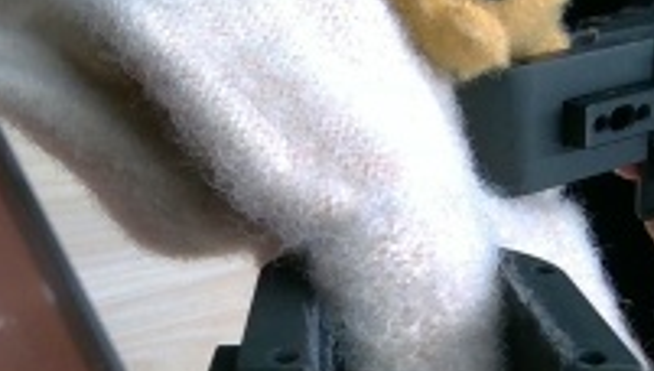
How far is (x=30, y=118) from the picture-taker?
9.0cm

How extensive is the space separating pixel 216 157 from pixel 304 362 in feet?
0.096

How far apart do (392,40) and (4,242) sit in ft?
0.603

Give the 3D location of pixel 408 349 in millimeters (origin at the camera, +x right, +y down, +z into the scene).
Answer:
(10, 20, 85)

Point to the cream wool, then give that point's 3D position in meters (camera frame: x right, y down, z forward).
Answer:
[274, 118], at (-0.006, -0.008, 0.087)

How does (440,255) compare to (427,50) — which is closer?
(440,255)

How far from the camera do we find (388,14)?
0.339ft

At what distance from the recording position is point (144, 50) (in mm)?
84

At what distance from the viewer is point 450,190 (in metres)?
0.091

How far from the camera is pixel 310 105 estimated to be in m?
0.087

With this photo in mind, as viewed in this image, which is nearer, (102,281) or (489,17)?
(489,17)

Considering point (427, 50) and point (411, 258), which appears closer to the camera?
point (411, 258)

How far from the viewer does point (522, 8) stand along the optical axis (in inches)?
4.85

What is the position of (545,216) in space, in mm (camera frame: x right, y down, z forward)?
(41, 6, 133)

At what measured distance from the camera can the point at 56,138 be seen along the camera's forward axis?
91 millimetres

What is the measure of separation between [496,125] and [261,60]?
0.055 metres

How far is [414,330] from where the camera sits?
0.085 meters
